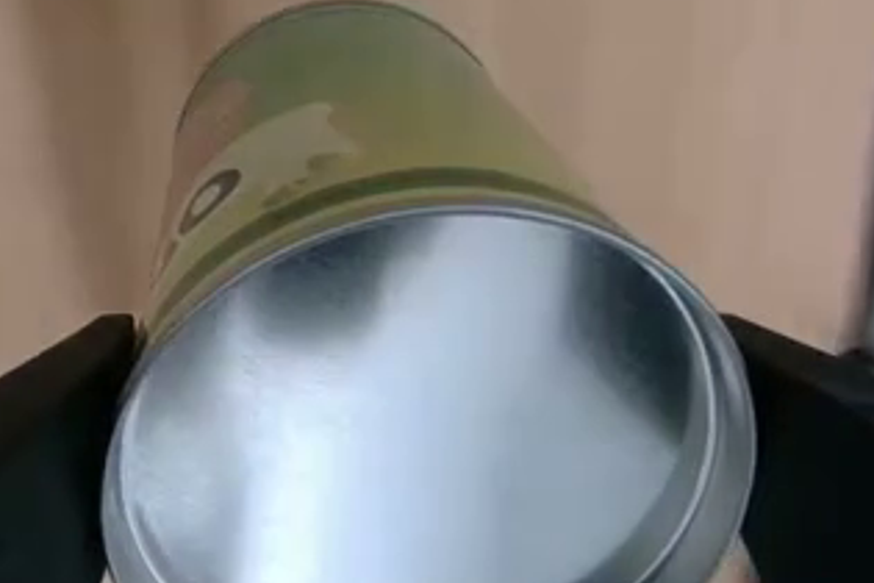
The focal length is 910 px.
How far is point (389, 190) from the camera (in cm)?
8.7
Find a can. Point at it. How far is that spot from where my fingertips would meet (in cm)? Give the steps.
Where the fingertips would meet: pixel (431, 346), depth ≈ 10.9 cm
Can: pixel (434, 448), depth ≈ 10.2 cm
Ahead = object depth - fingertip depth = 10.2 - 10.9 = -0.7 cm
Right of the fingertips ≈ 0.0 cm
Down from the fingertips ≈ 1.0 cm
Straight-line distance = √(ahead² + right² + down²) = √((-0.7)² + 0.0² + 1.0²) = 1.2 cm
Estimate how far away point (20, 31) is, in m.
0.255
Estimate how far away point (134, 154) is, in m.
0.274
